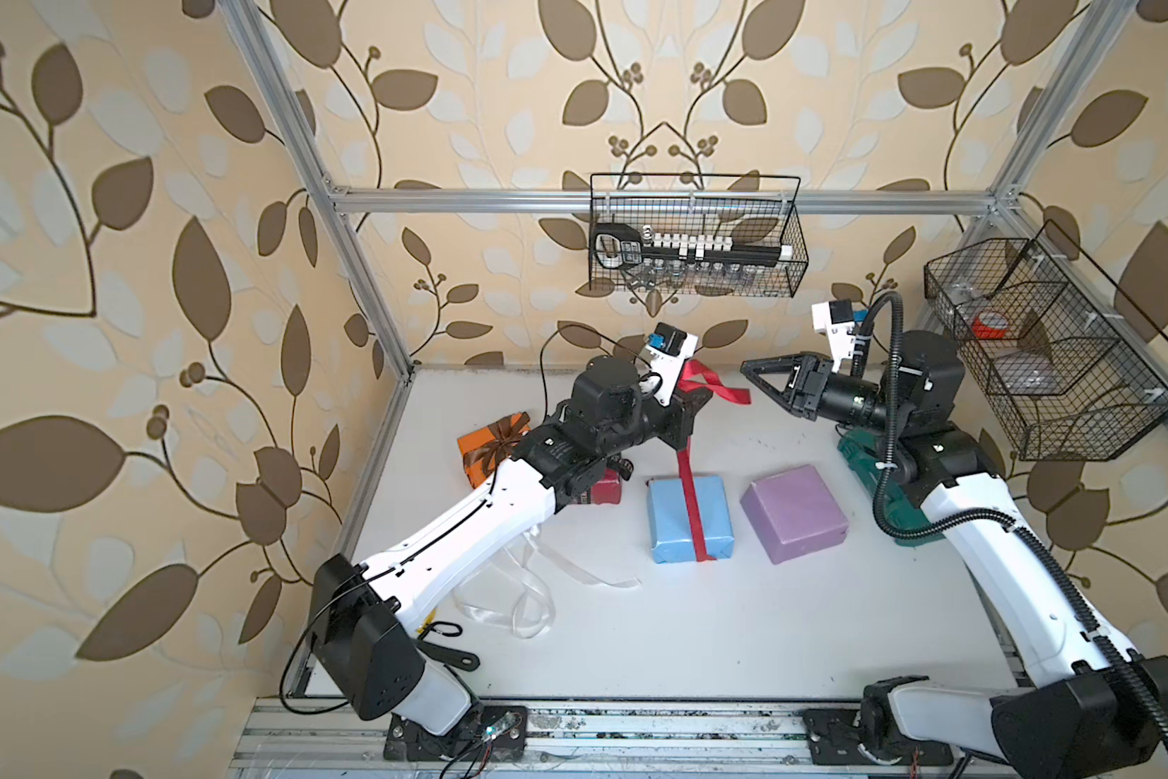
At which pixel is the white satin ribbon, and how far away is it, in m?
(531, 609), 0.870 m
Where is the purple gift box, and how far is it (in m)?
(793, 512), 0.899 m
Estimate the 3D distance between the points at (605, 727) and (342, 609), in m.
0.474
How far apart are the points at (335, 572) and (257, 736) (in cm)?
55.9
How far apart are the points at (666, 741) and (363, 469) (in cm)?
79.7
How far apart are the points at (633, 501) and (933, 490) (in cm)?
56.3
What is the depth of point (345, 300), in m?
1.056
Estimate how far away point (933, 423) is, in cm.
55.1
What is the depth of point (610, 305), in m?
1.128
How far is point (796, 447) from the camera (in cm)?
108.5
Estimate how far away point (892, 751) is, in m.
0.681
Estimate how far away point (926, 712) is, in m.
0.590
